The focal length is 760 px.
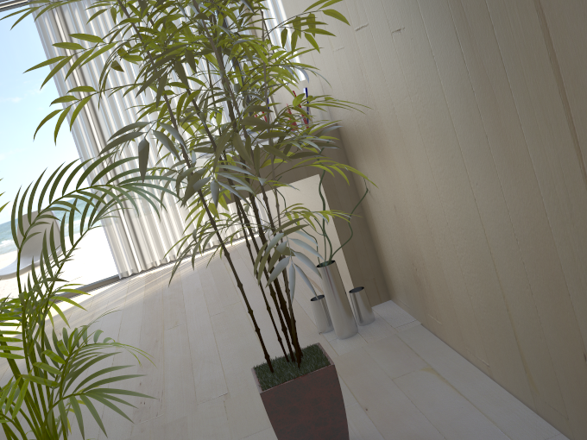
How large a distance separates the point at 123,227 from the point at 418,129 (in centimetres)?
367

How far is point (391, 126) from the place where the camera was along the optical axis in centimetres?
237

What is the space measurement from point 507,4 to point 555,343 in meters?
0.78

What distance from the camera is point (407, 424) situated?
2.15 metres

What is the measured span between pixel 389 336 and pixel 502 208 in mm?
1189

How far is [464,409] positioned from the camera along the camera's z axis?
213 cm

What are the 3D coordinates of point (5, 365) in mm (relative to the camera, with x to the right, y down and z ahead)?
(-1516, 756, 4266)

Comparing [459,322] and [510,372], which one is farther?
[459,322]

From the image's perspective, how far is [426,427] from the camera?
6.90 ft

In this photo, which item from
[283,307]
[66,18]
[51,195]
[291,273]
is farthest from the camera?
[66,18]

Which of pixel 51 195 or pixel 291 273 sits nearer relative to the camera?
pixel 291 273

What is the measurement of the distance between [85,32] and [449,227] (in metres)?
3.89

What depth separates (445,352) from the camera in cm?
253

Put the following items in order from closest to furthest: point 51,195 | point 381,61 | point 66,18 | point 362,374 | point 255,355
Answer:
point 51,195 < point 381,61 < point 362,374 < point 255,355 < point 66,18

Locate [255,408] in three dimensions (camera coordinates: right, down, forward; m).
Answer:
(-0.12, 0.61, 2.61)

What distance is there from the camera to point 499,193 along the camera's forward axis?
1.73 meters

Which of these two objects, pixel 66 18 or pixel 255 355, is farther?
pixel 66 18

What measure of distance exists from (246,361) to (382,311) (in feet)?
1.88

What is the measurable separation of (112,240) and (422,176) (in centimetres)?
364

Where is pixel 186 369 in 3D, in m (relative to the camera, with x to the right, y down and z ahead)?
(-0.43, 0.60, 3.22)

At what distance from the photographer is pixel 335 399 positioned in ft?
6.63

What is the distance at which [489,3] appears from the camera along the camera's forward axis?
1.44m

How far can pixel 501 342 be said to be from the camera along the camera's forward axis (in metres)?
2.07
